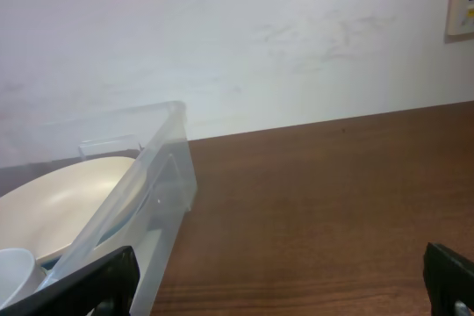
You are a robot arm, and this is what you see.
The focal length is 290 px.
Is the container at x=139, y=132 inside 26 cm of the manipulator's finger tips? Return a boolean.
False

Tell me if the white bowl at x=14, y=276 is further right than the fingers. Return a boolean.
False

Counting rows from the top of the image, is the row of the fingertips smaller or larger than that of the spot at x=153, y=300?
The row number is smaller for the fingertips.

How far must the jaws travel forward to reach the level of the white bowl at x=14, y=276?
The axial distance from the jaws to the white bowl at x=14, y=276 is 63 mm.

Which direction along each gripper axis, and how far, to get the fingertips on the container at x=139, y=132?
The fingertips will meet the container at x=139, y=132 after a gripper-frame move of 206 mm left, 74 mm down and 332 mm forward.

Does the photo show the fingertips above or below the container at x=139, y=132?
In the photo, the fingertips are below the container at x=139, y=132.

